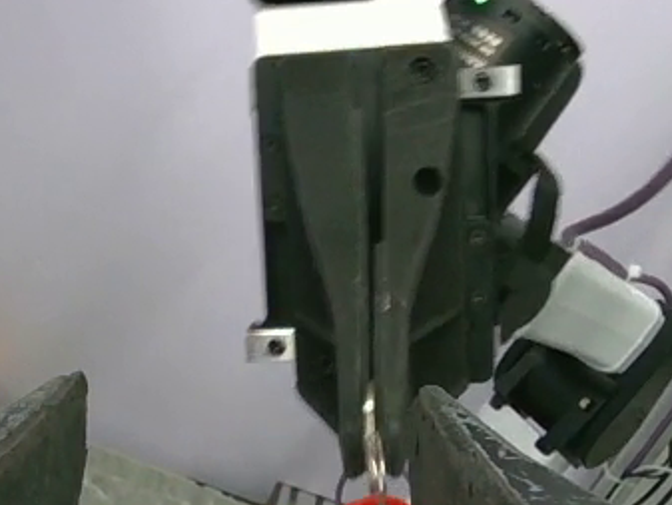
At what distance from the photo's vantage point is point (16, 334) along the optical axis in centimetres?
88.5

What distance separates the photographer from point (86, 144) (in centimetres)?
79.7

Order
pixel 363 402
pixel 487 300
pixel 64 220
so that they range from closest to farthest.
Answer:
1. pixel 363 402
2. pixel 487 300
3. pixel 64 220

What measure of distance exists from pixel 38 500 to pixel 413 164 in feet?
0.486

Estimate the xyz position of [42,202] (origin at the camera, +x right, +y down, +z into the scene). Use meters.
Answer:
(-0.285, -0.048, 0.823)

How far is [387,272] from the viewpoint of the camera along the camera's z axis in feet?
0.712

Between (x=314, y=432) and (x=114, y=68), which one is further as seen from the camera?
(x=314, y=432)

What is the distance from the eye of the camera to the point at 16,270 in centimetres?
85.5

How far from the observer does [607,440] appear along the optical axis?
58.2cm

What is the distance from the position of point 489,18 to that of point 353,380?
179 millimetres

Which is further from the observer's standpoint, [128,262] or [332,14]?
[128,262]

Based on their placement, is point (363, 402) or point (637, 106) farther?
point (637, 106)

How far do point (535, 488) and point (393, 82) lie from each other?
0.539 feet

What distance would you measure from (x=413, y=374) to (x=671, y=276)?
0.674 metres

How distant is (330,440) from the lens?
2.991 ft

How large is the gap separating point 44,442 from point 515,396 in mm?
522

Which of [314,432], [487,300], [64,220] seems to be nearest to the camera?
[487,300]

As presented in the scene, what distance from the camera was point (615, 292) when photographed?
0.524m

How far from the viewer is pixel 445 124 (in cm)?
24.0

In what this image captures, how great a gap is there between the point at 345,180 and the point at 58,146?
0.626m

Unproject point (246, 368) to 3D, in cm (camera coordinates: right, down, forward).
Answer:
(-9.3, 12.0, 88.2)

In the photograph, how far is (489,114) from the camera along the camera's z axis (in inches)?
10.67

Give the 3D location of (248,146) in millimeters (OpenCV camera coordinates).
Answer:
(-81, -96, 789)
